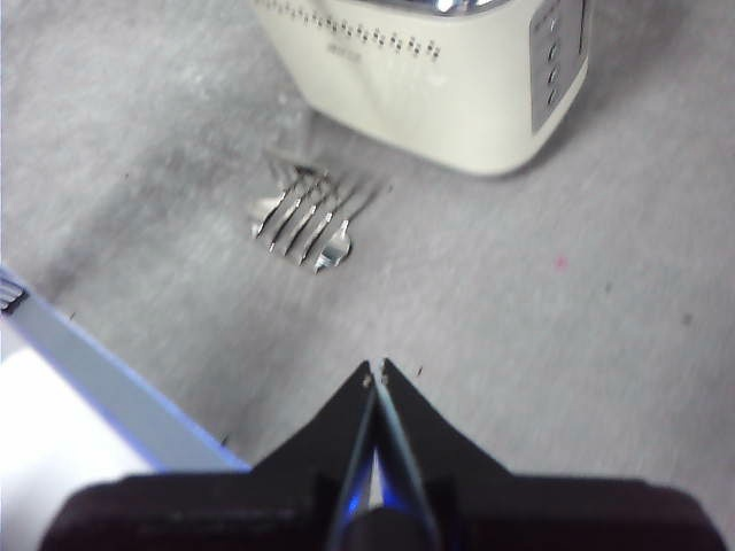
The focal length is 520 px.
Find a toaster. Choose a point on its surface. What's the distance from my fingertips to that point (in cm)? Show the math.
Where the fingertips would meet: pixel (380, 398), depth ≈ 12.3 cm
Toaster: pixel (465, 85), depth ≈ 32.9 cm
Ahead = object depth - fingertip depth = 32.9 - 12.3 = 20.6 cm
Right of the fingertips ≈ 5.5 cm
Down from the fingertips ≈ -14.9 cm
Total distance = √(ahead² + right² + down²) = √(20.6² + 5.5² + (-14.9)²) = 26.0 cm
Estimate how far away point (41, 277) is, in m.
0.536
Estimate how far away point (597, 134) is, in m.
0.425
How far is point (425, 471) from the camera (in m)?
0.080
